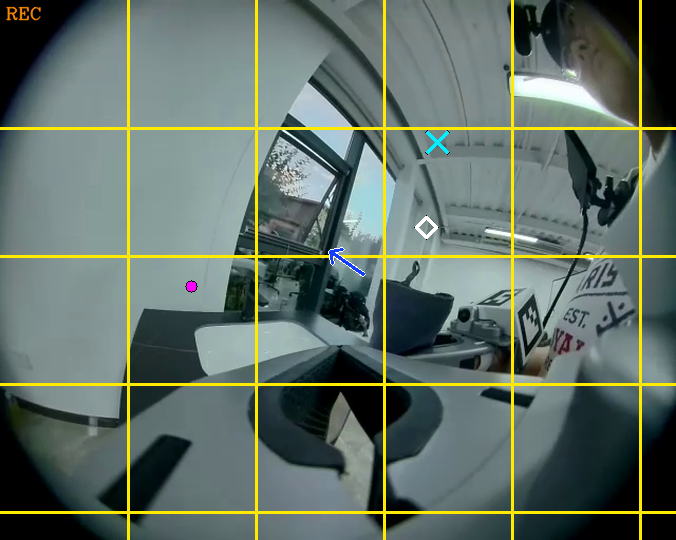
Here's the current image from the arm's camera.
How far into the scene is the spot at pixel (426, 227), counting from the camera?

2.54 metres.

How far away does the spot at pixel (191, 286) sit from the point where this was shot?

0.51 metres.

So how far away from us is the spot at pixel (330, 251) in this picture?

1.37 metres.

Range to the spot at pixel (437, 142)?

1.55 metres.

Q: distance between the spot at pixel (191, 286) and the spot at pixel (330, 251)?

1.03 metres.

